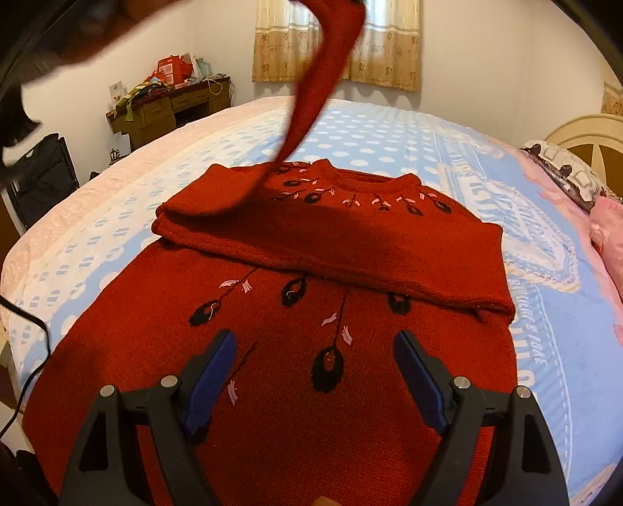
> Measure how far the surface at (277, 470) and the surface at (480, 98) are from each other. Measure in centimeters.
229.5 centimeters or so.
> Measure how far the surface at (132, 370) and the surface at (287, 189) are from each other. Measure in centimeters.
27.8 centimeters or so.
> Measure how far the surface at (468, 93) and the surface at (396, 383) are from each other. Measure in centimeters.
219.3 centimeters or so.
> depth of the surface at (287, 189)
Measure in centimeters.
I'd say 31.3 centimeters.
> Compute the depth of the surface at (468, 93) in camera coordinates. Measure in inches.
That's 48.0 inches.
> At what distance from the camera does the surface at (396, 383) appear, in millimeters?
126 millimeters.
